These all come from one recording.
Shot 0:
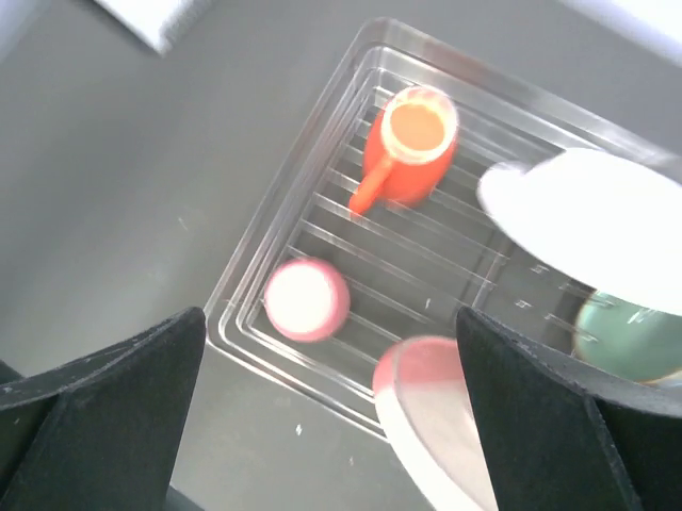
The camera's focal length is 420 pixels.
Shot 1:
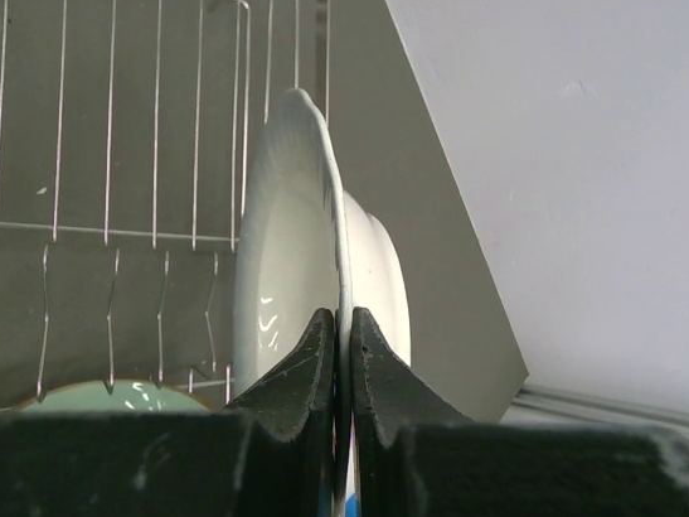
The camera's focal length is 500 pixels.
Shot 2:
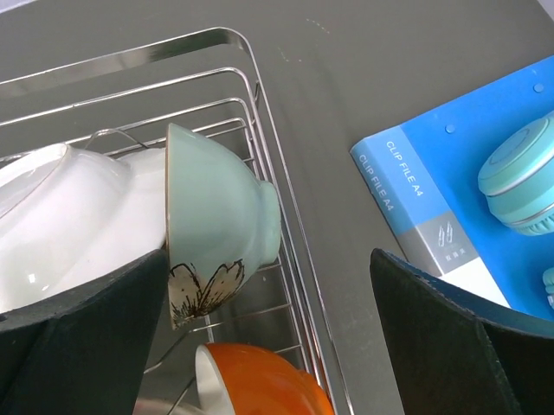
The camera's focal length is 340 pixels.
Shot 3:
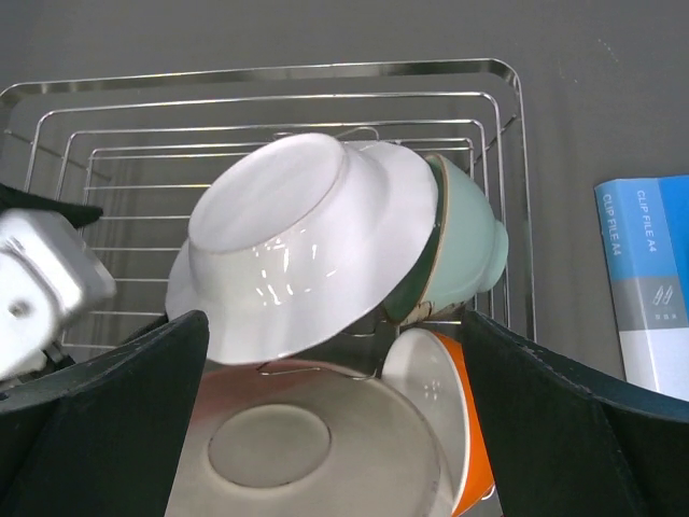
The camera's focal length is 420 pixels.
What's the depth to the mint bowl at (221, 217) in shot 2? 153 millimeters
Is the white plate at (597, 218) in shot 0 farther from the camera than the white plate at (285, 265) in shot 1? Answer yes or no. yes
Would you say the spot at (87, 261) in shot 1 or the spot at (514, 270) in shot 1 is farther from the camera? the spot at (514, 270) in shot 1
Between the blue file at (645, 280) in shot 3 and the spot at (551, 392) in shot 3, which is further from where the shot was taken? the blue file at (645, 280) in shot 3
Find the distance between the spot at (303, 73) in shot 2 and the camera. 327 millimeters
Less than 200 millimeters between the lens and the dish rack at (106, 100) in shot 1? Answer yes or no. no
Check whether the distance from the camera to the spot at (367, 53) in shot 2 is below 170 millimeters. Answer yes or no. no
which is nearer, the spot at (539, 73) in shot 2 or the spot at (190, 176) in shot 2 the spot at (190, 176) in shot 2
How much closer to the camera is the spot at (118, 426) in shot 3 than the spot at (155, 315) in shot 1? 281 millimeters
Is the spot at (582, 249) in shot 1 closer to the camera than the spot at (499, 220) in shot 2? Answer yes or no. no
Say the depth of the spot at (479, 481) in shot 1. 31 millimeters
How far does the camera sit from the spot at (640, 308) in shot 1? 546 millimeters
